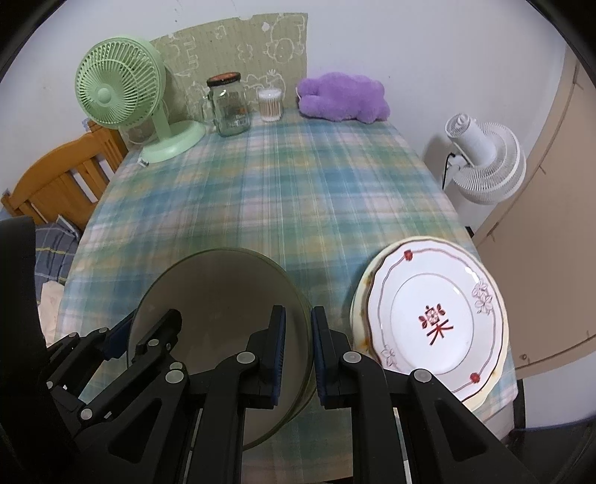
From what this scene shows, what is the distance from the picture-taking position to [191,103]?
1.517 feet

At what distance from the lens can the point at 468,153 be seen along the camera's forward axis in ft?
1.499

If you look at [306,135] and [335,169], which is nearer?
[335,169]

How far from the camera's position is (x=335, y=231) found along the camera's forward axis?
0.299 metres

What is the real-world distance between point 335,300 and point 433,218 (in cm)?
21.4

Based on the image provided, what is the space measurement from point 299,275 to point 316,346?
0.589 feet

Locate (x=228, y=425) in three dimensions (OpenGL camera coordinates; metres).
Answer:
(-0.018, -0.045, -0.046)

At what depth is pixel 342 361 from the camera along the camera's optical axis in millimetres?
75

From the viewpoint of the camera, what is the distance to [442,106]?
0.500 meters

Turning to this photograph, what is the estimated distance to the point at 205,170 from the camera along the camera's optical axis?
14.94 inches

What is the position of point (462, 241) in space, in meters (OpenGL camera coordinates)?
(0.260, 0.022, -0.289)

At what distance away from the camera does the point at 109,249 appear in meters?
0.291

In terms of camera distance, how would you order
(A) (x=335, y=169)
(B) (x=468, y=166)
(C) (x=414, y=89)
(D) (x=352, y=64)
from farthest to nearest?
(B) (x=468, y=166) → (C) (x=414, y=89) → (D) (x=352, y=64) → (A) (x=335, y=169)

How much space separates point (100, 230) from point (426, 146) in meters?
0.949

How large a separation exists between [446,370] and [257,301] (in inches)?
7.99

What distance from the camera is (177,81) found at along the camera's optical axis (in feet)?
1.304

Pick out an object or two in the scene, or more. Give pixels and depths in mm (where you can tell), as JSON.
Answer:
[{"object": "bowl", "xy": [216, 290], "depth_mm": 143}, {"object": "white floor fan", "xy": [484, 156]}]

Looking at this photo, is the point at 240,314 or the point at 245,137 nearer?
the point at 240,314
